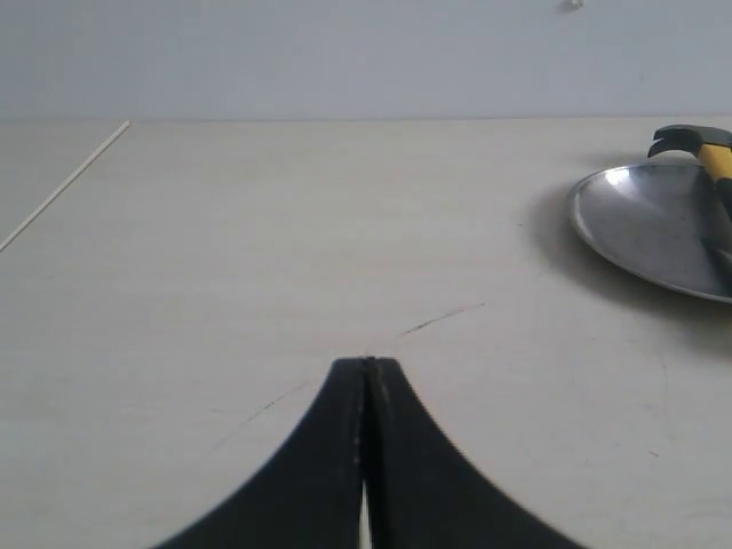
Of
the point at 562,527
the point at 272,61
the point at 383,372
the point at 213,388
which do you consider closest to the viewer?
the point at 383,372

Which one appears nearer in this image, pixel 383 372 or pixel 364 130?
pixel 383 372

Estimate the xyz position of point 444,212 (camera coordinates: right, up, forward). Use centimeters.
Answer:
(7.2, 3.3, 50.2)

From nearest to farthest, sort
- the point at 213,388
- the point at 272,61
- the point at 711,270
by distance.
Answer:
1. the point at 213,388
2. the point at 711,270
3. the point at 272,61

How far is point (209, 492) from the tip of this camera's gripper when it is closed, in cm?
20.9

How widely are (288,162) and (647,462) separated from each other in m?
0.431

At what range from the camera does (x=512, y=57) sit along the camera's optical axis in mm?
631

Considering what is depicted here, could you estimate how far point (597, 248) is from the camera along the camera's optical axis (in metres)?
0.427

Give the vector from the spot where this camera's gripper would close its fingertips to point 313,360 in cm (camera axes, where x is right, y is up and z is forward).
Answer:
(-3.4, -4.0, 24.1)

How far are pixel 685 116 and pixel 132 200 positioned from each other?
61.2cm

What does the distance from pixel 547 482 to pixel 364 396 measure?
229 mm

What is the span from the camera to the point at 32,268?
460mm

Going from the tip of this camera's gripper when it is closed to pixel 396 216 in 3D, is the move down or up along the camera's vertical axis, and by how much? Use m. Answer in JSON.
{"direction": "up", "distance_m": 0.061}

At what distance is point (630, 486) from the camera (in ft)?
0.922

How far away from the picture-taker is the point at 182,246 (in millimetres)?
475

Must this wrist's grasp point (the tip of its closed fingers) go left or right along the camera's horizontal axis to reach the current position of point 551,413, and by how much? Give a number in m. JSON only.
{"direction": "right", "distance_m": 0.104}

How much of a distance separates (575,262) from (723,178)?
6.12 inches

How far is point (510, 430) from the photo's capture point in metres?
0.311

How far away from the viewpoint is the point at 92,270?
1.485 ft

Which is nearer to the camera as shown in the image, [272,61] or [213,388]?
[213,388]

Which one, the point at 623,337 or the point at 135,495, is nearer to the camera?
the point at 135,495

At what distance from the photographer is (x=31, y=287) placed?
1.437ft

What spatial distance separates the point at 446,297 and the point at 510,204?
5.78 inches

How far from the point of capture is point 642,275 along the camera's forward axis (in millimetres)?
396

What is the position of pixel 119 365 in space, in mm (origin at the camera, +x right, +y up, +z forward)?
(-158, -75, 366)

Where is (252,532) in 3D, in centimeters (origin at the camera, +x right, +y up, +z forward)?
(-1.2, -3.0, 6.0)

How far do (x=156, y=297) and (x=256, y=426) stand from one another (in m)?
0.151
